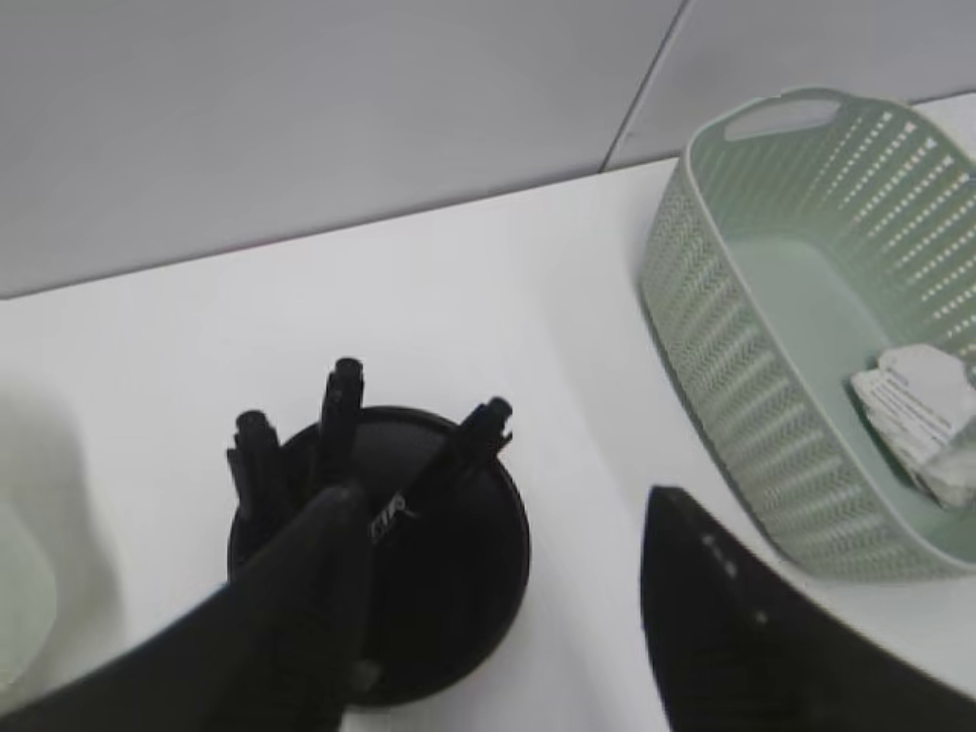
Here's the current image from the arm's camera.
Are the gripper and the holder seen at (450,572) aligned to within 30 mm? Yes or no?
No.

Is the pens seen at (337,398) further left than the gripper is? Yes or no?
Yes.

After a 52 mm push forward along its pointing axis, is the end effector still shy of the holder seen at (450,572)? Yes or no?
Yes.

If the hand keeps moving straight where it points, how far until the fingertips are level with the pens seen at (337,398)? I need it in mm.
89

